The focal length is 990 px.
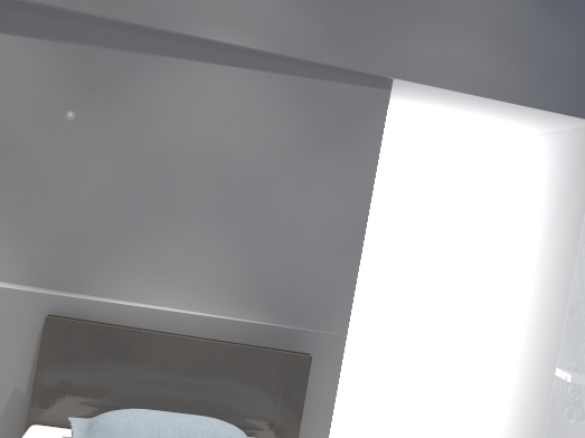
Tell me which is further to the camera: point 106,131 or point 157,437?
point 106,131

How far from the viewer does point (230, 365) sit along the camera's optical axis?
3917mm

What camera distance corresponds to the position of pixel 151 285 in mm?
4104

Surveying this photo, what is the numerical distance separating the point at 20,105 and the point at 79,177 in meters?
0.36

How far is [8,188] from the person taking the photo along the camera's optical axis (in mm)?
4043

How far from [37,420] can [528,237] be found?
2.54 m

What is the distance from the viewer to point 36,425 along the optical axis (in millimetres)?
3791

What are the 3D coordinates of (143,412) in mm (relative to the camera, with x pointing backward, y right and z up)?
(-3551, -522, -686)

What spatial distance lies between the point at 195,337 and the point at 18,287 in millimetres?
703

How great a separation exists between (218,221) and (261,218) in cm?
17

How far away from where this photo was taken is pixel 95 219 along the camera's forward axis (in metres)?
4.07

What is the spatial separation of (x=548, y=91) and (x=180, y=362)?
6.32 ft

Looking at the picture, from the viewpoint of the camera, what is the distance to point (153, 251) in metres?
4.10

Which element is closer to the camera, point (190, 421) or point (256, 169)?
point (190, 421)

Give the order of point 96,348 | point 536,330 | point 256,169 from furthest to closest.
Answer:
point 536,330
point 256,169
point 96,348

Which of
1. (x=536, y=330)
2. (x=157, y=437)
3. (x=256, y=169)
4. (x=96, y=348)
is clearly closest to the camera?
(x=157, y=437)

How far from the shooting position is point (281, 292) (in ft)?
13.6

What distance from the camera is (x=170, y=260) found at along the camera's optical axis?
411 centimetres

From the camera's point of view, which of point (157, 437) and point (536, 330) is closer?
point (157, 437)

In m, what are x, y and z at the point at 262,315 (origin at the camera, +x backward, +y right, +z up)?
(-4.15, -0.12, -0.40)

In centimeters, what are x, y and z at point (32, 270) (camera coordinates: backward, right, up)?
(-406, -103, -21)

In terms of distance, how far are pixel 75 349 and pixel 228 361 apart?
579mm

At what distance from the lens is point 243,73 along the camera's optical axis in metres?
4.11
